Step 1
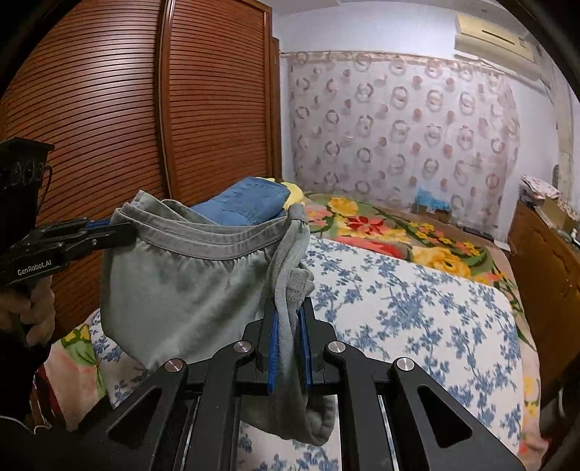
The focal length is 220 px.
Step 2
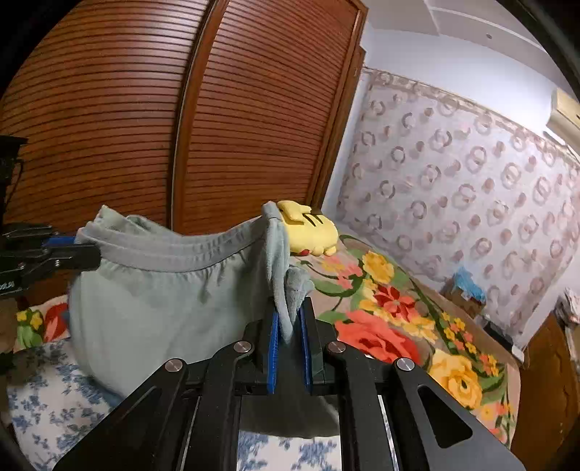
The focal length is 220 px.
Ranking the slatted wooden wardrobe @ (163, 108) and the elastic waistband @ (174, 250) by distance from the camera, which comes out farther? The slatted wooden wardrobe.
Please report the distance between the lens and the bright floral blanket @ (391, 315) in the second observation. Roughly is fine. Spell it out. Eighty-three centimetres.
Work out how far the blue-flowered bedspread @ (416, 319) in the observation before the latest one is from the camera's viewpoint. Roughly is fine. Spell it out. Thirty centimetres.
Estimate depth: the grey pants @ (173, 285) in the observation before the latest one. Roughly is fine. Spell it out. Seventeen centimetres.
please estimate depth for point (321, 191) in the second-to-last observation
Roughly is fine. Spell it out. Two hundred twenty-eight centimetres.
